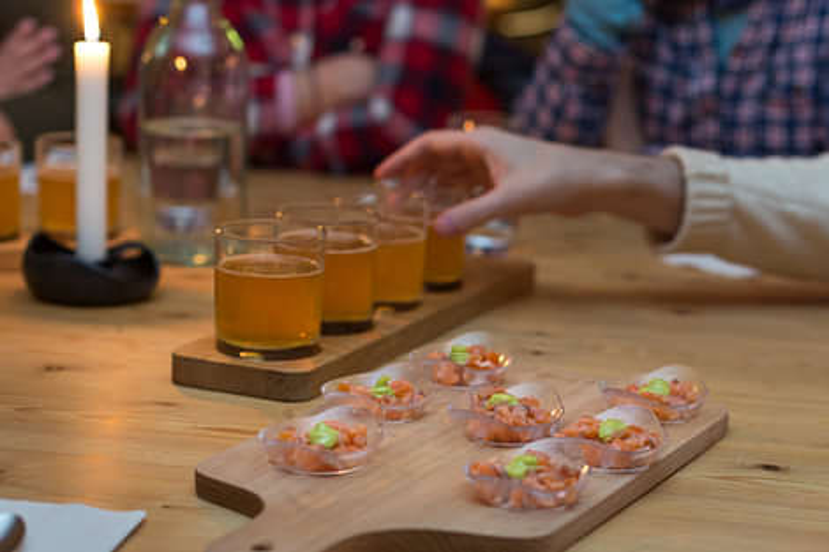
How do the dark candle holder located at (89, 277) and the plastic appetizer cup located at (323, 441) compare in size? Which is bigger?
dark candle holder

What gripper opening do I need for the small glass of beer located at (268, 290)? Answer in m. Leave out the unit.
0.066

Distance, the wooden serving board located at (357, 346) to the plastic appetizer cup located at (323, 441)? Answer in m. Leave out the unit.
0.194

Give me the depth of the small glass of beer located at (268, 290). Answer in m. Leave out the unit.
1.032

